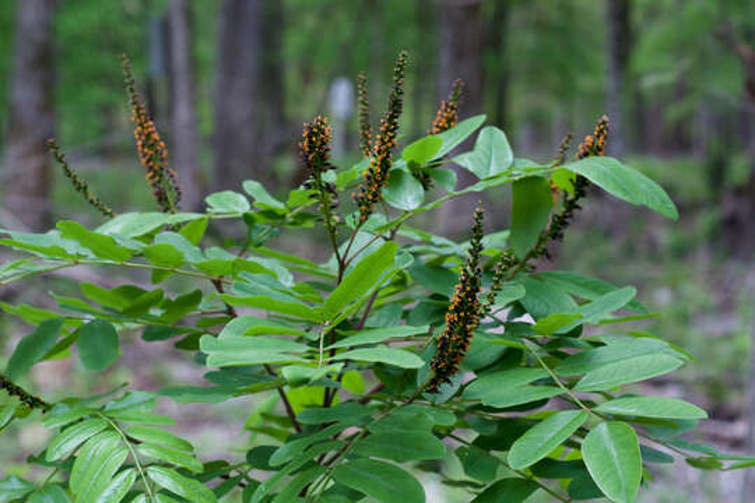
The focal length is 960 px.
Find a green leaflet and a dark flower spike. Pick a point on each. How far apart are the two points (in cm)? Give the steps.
Green leaflet: at (625, 183), depth ≈ 44.4 cm
Dark flower spike: at (460, 315), depth ≈ 40.5 cm
Offset across the image ≈ 9.8 cm
Depth offset = 44.4 - 40.5 = 3.9 cm
Distance = √(offset across the image² + depth offset²) = √(9.8² + 3.9²) = 10.5 cm
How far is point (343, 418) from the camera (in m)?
0.444
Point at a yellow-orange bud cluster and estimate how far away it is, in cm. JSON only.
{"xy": [383, 146], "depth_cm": 44.7}
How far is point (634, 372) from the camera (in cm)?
40.8
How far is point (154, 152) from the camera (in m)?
0.531
